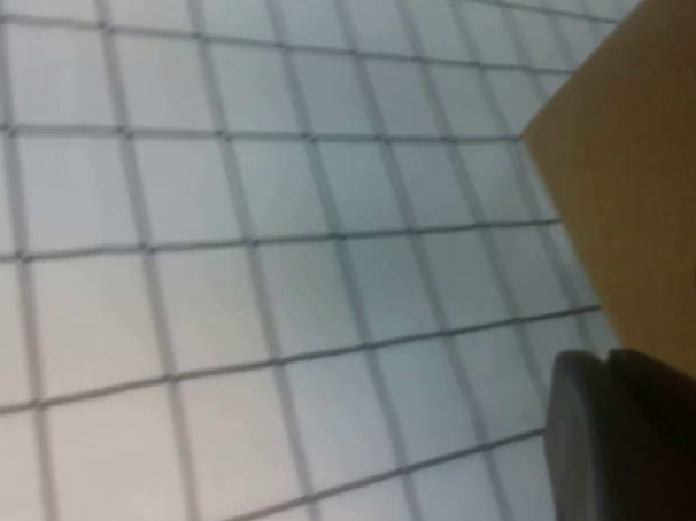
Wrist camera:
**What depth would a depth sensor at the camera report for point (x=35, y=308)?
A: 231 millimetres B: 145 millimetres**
A

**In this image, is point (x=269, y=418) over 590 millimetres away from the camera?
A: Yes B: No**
B

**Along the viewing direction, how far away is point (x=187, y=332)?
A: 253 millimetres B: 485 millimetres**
A

